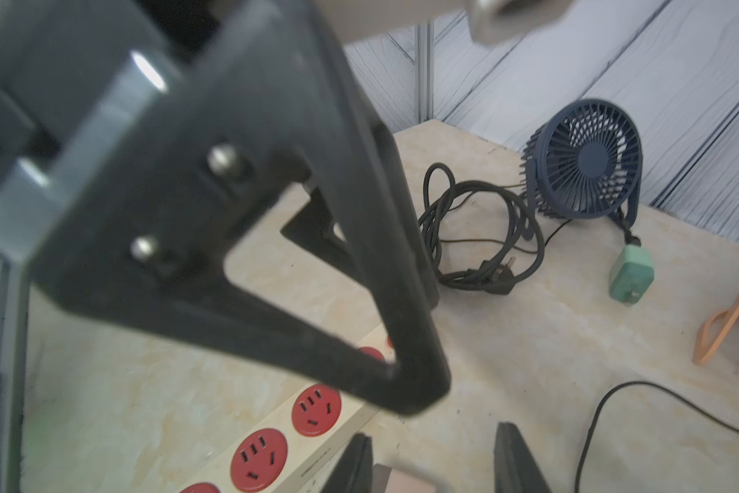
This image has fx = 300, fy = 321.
[request] Which side of the green adapter, left or right from the camera's view, can a gripper come in from sideways with no risk of bumping the power strip?
[1] left
[2] right
[reply] 2
[request] For the power strip to switch to the other side of the gripper, must it move left or right in the camera's view?
[1] right
[2] left
[reply] 1
[request] A robot ignoring depth compares the image sizes of the dark blue fan and the power strip. Would it overestimate or underestimate the true size of the dark blue fan relative to the power strip?
[1] underestimate
[2] overestimate
[reply] 1
[request] Would the camera flash's light be weaker by the time it reached the green adapter than at the power strip?
[1] no
[2] yes
[reply] 2
[request] Would taping a card over the left half of the image leave the green adapter mostly uncovered?
[1] yes
[2] no
[reply] 1
